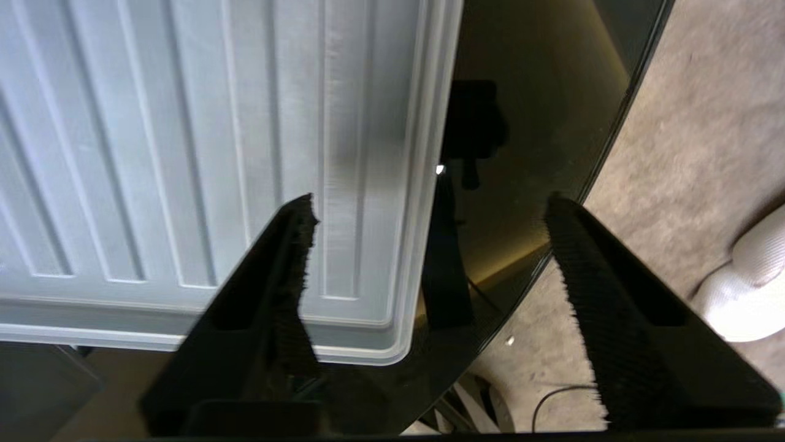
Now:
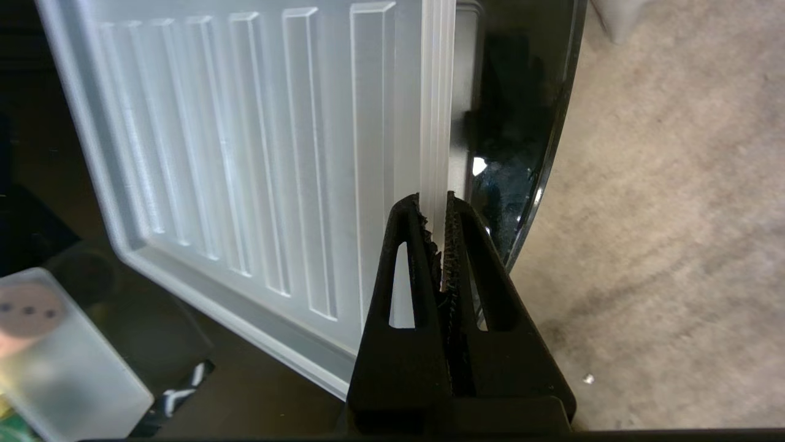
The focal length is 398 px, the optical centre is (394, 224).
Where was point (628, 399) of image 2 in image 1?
[542, 355]
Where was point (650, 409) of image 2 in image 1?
[560, 361]
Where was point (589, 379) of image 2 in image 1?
[510, 341]
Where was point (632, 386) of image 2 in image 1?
[547, 343]
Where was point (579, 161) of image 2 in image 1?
hidden
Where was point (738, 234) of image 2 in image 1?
[649, 206]
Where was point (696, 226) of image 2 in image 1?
[616, 198]
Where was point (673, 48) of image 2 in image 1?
hidden
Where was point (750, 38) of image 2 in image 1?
[684, 18]
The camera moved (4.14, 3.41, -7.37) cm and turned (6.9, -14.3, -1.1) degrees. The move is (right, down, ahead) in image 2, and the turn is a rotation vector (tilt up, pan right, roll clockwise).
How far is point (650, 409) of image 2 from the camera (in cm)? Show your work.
Same point in image 1: (560, 361)
Lens distortion: small
Without the rotation = (560, 361) rotated by (-6.9, 14.3, 1.1) degrees = (704, 450)
Disparity in x = 704 - 650 = 54 px
Pixels from centre = 704 - 394 = 310 px
Depth = (focal length * move right - pixels from centre * move ahead) / disparity = (398 * 4.14 - 310 * (-7.37)) / 54 = (1647.72 - (-2284.7)) / 54 = 3932.42 / 54 = 72.8 cm
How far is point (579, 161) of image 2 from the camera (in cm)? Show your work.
Same point in image 1: hidden, so can't triangulate
Depth ≈ 61.7 cm
